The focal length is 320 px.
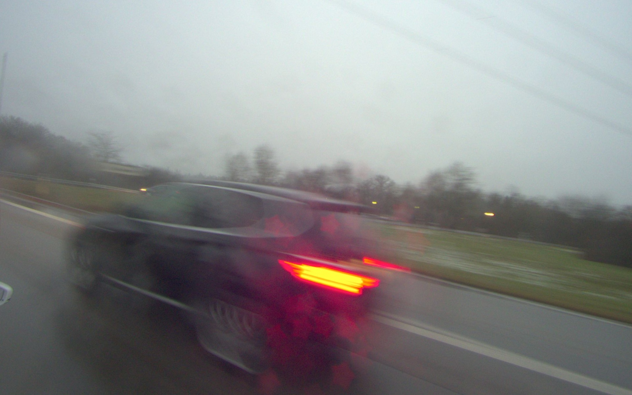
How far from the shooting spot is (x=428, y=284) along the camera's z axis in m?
10.6

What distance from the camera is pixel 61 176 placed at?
49.9ft

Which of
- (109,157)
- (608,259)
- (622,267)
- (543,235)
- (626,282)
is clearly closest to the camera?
(109,157)

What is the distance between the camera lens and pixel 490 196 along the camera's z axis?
59.6 m

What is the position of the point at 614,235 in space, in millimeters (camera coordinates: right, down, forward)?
(30678, 2921, 33529)

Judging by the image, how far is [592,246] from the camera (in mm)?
33592

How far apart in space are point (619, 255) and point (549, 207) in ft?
86.2

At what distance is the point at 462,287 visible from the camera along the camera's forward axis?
9.36 metres

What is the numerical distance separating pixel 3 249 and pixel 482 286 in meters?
11.1

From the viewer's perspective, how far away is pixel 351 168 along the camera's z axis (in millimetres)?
54351

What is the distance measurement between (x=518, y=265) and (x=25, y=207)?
29858mm

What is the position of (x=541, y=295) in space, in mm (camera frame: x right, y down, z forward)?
(6282, 2407, 9120)

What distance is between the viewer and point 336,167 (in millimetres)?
56093

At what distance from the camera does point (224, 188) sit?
5282 cm

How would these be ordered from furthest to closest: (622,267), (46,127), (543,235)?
(543,235)
(622,267)
(46,127)

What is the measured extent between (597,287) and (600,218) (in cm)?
3301

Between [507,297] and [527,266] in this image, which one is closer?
[507,297]

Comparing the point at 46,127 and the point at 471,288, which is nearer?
the point at 471,288

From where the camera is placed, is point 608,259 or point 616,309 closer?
point 616,309

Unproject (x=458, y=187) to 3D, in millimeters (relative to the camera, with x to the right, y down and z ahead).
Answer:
(23648, -3083, 54558)

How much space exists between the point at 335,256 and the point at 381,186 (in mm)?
55968

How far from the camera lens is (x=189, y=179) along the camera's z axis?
15793 millimetres

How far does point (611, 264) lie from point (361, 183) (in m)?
33.3
